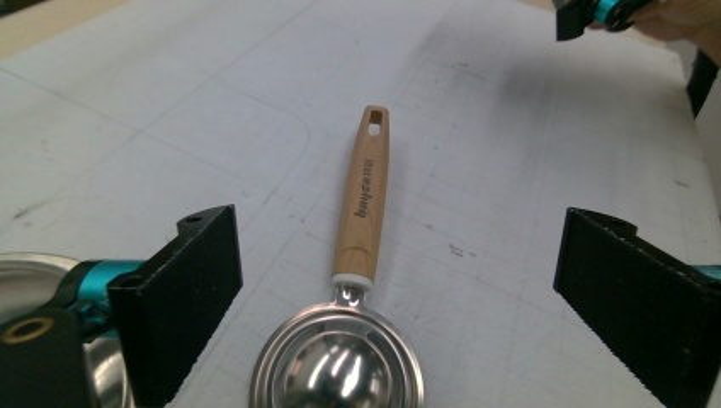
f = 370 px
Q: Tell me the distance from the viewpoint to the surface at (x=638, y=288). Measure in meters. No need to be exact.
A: Approximately 0.07 m.
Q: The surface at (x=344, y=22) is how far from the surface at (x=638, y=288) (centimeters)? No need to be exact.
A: Estimated: 35 cm.
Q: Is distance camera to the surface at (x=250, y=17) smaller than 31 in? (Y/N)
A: Y
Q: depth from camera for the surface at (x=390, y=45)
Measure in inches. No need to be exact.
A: The depth is 14 in.
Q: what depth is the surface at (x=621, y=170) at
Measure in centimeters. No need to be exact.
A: Estimated at 28 cm.
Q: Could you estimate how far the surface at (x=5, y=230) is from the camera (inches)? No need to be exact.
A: Somewhere near 7 in.
